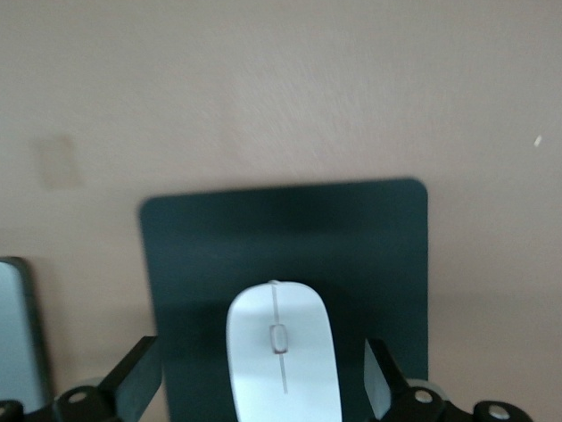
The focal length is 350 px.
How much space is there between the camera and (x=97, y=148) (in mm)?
191

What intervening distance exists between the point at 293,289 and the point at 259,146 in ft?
0.266

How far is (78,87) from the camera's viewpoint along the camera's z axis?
7.32 inches

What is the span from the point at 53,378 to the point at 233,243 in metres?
0.143

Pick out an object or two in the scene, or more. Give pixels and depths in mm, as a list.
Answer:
- black mat [202,256]: 198 mm
- white mouse [281,355]: 186 mm

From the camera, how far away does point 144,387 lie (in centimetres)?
13.2

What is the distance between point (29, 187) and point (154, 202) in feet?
0.234

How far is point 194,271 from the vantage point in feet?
0.655

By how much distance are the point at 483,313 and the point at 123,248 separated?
21.3 cm

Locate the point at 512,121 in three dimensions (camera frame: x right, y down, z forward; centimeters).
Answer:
(12.5, -4.8, 18.3)

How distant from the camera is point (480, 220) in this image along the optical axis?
0.192 metres

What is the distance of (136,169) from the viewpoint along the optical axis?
192 millimetres

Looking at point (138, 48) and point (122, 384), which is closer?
point (122, 384)

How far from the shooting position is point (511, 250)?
19.4cm

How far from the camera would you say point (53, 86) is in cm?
18.6

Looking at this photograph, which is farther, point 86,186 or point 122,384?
point 86,186

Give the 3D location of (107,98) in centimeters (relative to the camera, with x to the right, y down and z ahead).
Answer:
(-9.3, -6.0, 18.6)
